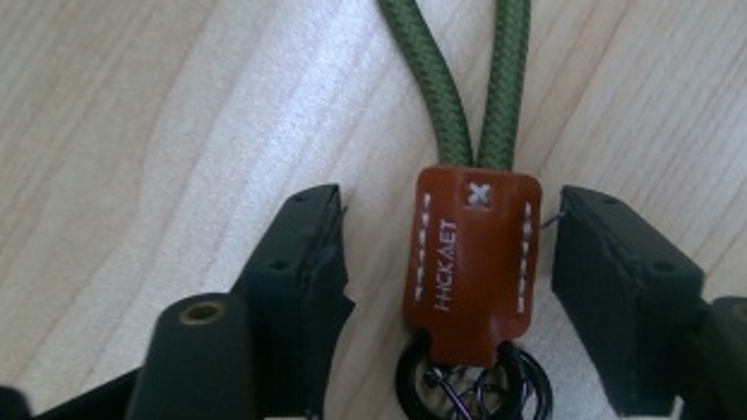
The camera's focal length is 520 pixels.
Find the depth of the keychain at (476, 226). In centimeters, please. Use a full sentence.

From where the picture was taken, the keychain at (476, 226) is about 10 cm away.

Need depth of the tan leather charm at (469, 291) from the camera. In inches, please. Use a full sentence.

From the lens, the tan leather charm at (469, 291) is about 4 in away.

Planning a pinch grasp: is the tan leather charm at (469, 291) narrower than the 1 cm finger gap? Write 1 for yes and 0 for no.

0

